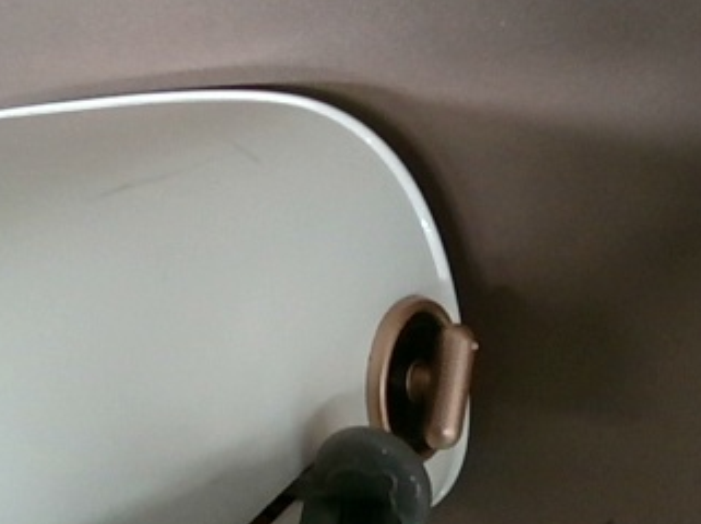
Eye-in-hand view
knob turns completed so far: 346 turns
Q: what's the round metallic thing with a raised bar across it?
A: a dial or knob
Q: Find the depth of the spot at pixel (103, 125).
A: ~8.2 inches
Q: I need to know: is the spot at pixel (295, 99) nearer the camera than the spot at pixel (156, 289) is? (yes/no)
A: no
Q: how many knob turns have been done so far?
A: 346 turns have been completed so far.
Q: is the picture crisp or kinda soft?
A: a bit soft and grainy
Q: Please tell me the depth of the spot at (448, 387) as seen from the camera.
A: ~7.9 inches
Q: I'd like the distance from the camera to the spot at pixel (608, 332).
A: ~8.5 inches
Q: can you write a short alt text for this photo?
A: a close-up of a copper-coloured knob on a pale, rounded panel, with a dark gripper tip in front.
